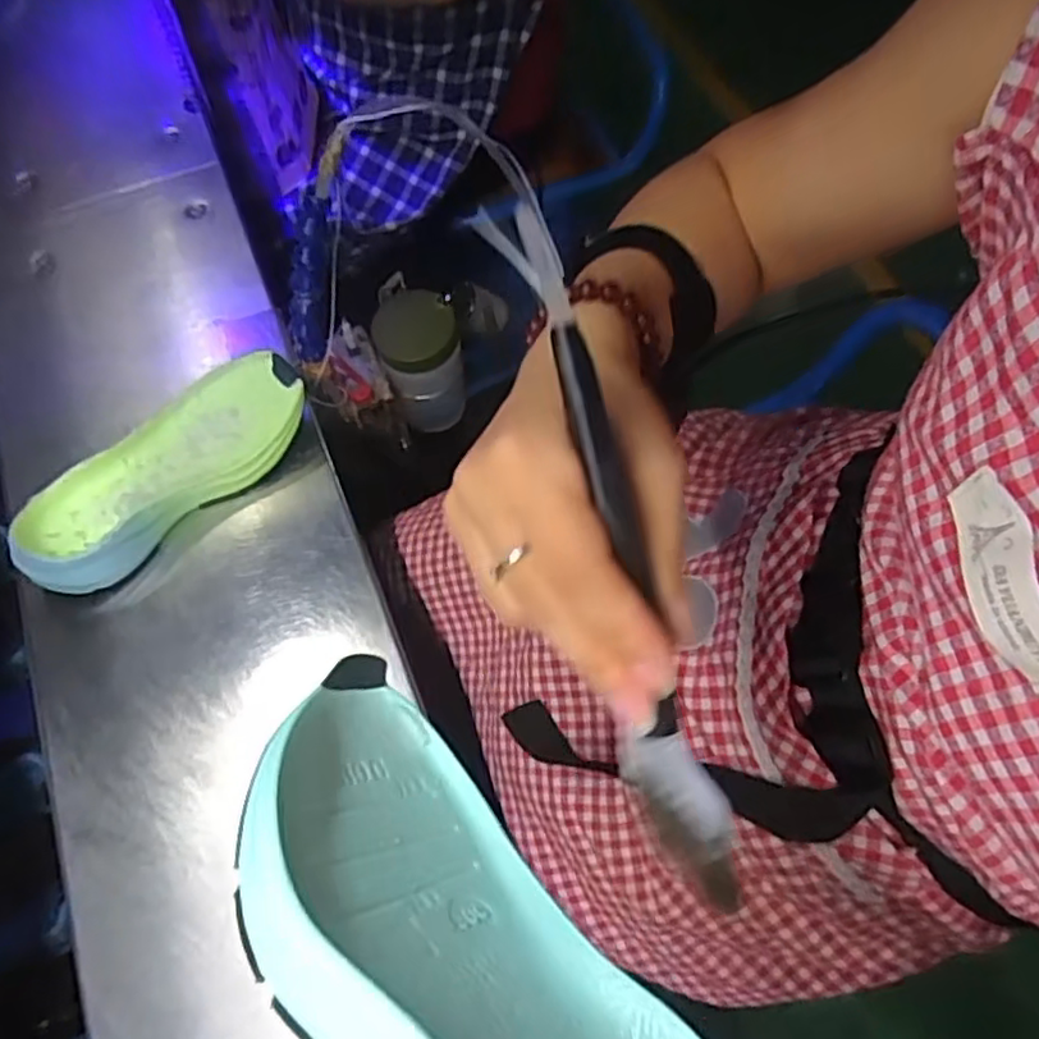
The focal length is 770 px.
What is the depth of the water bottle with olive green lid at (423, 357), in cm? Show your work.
Edges: (410, 289), (425, 433)
Physical size across the line of sight ≈ 13.8 cm
Apparent size = √((425 − 410)² + (433 − 289)²) = 145 px
Depth = focal length × physical size ÷ apparent size = 770 × 13.8 ÷ 145 = 73.3 cm
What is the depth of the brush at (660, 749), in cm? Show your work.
Edges: (552, 324), (727, 911)
Physical size across the line of sight ≈ 17.6 cm
Apparent size = √((727 − 552)² + (911 − 324)²) = 613 px
Depth = focal length × physical size ÷ apparent size = 770 × 17.6 ÷ 613 = 22.1 cm
